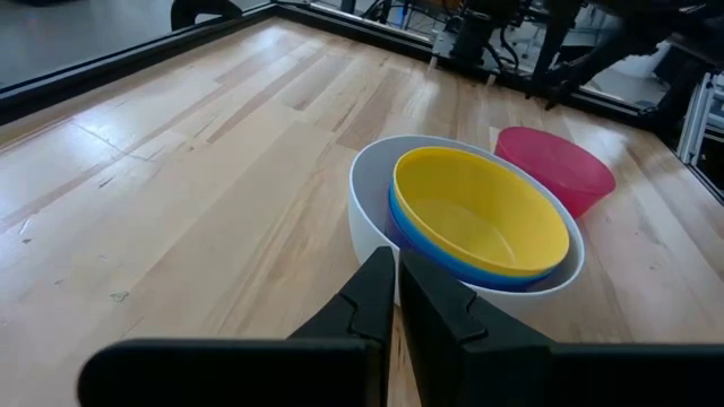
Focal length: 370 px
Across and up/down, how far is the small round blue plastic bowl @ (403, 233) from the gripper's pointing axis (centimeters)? 1.2 cm to the right and 3.1 cm down
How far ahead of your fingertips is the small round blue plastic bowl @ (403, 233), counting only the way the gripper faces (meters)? 0.098 m
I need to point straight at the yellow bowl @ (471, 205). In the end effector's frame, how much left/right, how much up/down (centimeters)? 7.6 cm to the right and 4.5 cm down
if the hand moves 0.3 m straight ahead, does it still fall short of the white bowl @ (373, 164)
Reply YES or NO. NO
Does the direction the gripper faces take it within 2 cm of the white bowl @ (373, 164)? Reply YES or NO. YES
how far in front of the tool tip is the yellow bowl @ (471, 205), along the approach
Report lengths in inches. 7.3 in
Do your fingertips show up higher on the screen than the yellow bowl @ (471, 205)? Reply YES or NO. NO
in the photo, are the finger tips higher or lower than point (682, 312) higher
